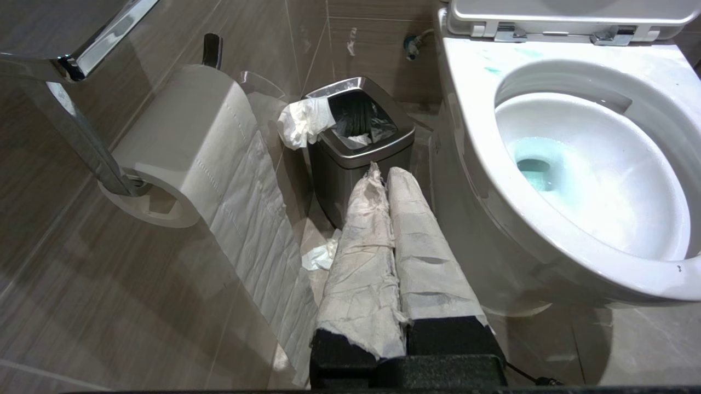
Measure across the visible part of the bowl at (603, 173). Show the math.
Real size ~ 33.5 cm
Opposite edges: (515, 98), (686, 245)
Size in the image = sqrt((686 - 515)**2 + (245 - 98)**2) = 225 px
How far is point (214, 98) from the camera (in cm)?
24.3
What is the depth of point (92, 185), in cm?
25.5
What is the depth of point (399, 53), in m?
1.061
